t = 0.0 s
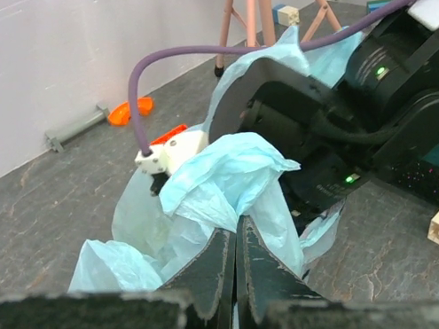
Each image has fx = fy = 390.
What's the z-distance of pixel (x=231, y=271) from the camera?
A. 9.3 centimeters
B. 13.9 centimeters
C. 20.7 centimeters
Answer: A
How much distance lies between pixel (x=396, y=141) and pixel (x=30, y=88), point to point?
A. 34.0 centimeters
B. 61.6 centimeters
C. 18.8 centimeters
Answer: B
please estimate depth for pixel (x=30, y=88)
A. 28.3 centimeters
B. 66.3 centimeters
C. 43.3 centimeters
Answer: B
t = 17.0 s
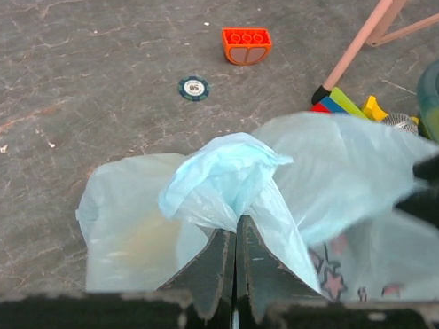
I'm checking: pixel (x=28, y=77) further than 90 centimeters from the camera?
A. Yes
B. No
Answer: B
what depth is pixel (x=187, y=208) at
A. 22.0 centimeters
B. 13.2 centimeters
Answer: B
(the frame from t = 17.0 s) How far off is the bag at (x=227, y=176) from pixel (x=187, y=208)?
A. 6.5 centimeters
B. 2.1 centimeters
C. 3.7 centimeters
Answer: B
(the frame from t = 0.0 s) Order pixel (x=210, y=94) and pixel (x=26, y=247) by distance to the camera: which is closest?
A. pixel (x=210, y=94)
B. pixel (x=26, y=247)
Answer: B
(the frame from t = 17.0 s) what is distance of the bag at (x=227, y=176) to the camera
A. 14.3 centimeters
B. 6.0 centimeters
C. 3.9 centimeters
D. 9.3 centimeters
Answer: A
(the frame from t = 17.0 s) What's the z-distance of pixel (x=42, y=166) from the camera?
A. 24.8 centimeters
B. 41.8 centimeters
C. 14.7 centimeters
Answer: B
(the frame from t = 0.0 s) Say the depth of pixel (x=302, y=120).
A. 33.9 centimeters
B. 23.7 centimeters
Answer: B
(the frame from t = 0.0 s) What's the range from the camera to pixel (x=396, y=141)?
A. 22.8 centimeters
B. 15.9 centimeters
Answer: A
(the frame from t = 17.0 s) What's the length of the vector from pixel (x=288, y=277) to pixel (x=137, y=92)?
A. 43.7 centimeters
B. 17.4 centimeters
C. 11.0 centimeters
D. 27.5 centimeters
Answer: A
